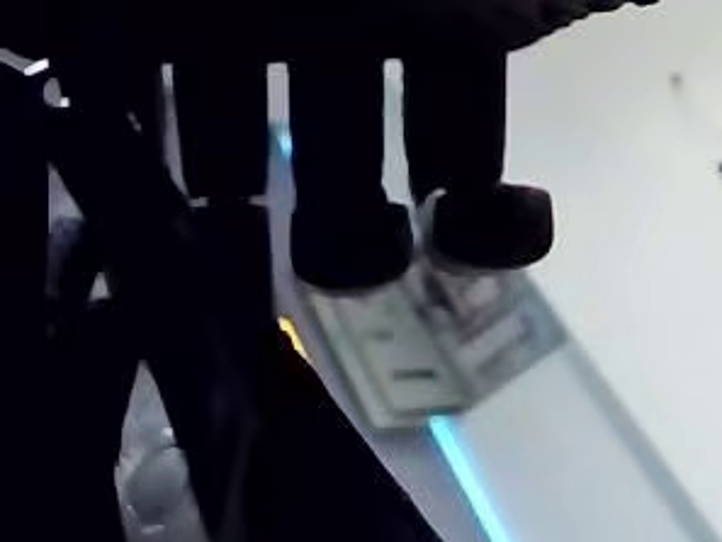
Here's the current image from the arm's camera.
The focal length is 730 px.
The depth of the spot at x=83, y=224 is 7.0 cm.
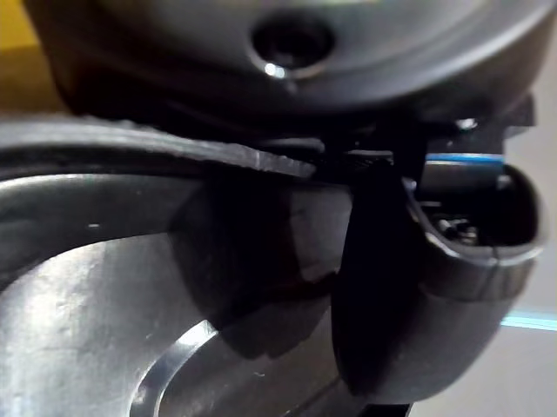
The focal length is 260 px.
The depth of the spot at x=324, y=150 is 6.4 cm.
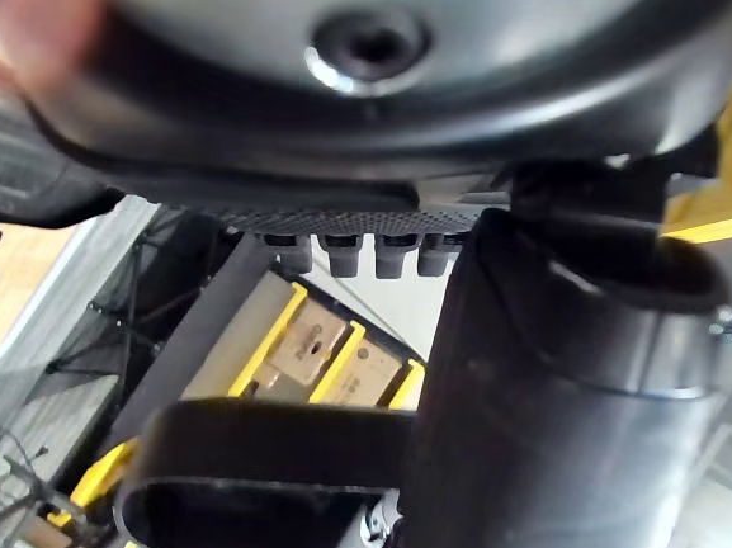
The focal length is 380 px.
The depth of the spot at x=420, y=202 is 6.5 cm.
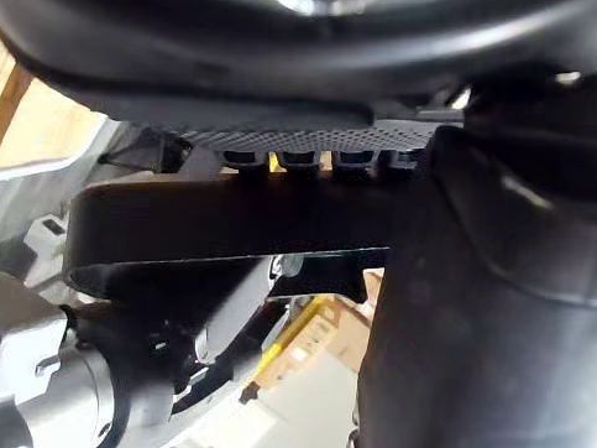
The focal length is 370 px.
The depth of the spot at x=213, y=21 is 4.5 cm.
